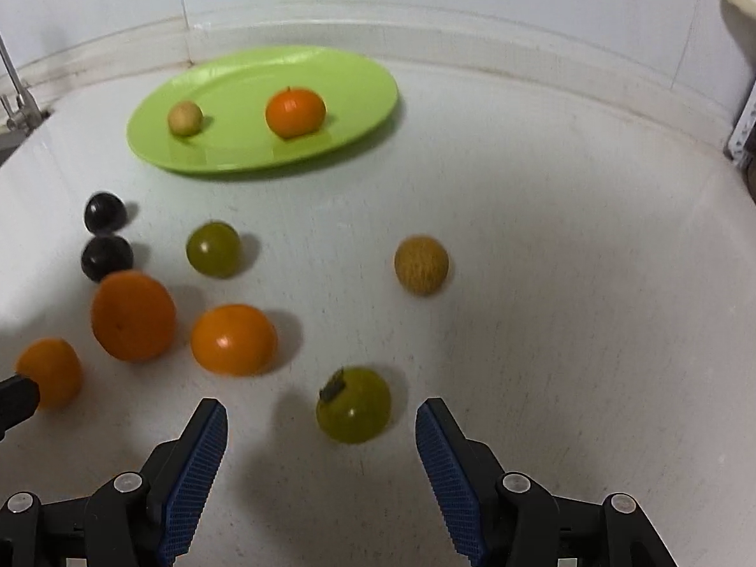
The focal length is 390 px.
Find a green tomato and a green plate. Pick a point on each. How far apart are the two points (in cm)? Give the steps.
Green tomato: pixel (352, 412), depth ≈ 13.0 cm
Green plate: pixel (236, 87), depth ≈ 31.6 cm
Difference in the image plane ≈ 24.9 cm
Depth difference = 31.6 − 13.0 = 18.6 cm
Total distance = √(difference in the image plane² + depth difference²) = √(24.9² + 18.6²) = 31.1 cm
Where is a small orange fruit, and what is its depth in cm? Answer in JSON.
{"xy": [132, 314], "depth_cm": 14.7}
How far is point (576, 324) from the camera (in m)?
0.168
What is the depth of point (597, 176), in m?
0.237
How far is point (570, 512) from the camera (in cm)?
6.4
